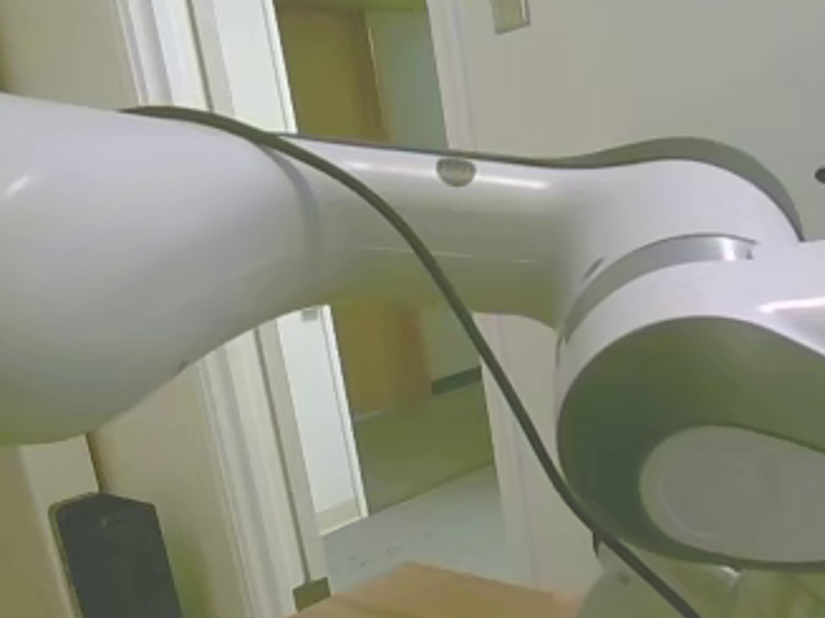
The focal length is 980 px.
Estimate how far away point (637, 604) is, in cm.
42.3
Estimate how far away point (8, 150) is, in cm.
26.9
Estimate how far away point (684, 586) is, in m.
0.41
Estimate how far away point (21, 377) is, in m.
0.28
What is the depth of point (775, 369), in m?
0.27
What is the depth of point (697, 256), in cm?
30.3
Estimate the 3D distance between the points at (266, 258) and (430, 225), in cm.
6.3
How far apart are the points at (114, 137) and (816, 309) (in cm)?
21.3
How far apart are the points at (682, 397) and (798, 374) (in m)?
0.03
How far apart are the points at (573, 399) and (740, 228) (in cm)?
8.5
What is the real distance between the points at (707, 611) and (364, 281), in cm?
19.1
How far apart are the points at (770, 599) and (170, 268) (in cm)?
23.4
